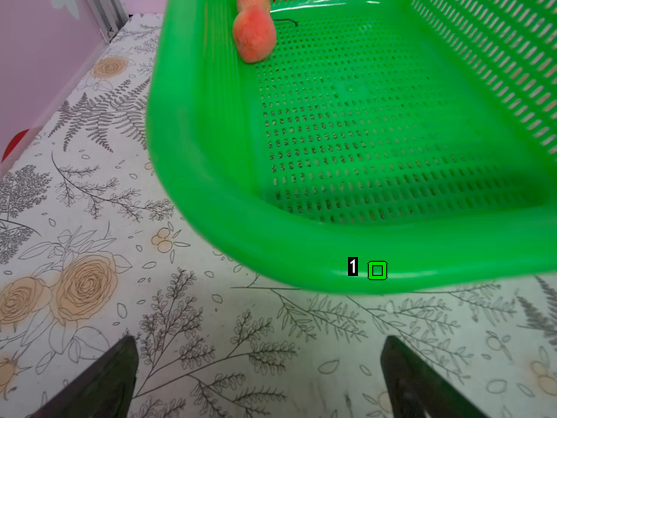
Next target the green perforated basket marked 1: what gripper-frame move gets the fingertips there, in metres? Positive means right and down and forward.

[+0.027, -0.050, -0.018]

